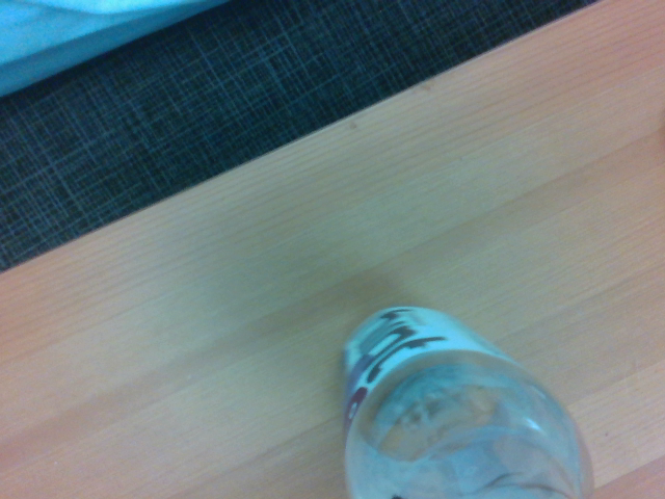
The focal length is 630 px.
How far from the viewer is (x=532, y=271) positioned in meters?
0.267

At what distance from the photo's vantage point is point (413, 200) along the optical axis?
10.29 inches

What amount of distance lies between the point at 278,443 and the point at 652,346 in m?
0.165

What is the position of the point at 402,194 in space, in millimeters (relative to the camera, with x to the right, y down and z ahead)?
(29, -23, 261)

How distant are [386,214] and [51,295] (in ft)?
0.451

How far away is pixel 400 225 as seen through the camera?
26.1 centimetres

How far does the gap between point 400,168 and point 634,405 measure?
144 mm

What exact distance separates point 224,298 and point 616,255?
166mm

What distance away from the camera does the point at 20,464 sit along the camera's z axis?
9.95 inches

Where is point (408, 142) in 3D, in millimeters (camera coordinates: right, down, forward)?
(32, -45, 260)

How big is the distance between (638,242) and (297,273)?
5.74 inches

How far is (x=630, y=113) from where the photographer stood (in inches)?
10.53

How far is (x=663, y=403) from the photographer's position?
0.902ft

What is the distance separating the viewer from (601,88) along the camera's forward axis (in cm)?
26.6

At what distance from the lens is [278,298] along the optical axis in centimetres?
25.9

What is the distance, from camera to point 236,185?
0.836 ft

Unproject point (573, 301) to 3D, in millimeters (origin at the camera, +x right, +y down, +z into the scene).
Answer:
(102, 22, 269)

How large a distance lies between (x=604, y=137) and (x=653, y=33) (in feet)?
0.159
